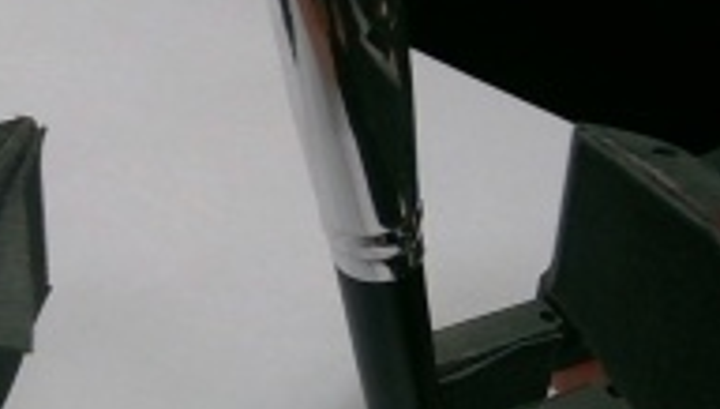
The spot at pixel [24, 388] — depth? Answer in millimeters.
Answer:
196 mm
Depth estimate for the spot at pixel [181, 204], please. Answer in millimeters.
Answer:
286 mm
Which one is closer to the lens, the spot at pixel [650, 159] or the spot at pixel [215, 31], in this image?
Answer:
The spot at pixel [650, 159]
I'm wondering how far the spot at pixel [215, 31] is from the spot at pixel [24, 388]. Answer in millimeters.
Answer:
271 mm
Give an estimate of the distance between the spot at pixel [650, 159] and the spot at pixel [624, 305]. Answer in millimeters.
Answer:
16 mm
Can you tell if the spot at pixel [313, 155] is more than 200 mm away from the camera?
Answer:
No
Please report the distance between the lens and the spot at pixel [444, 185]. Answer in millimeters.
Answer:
376 mm
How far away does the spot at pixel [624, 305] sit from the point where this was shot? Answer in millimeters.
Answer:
93 mm
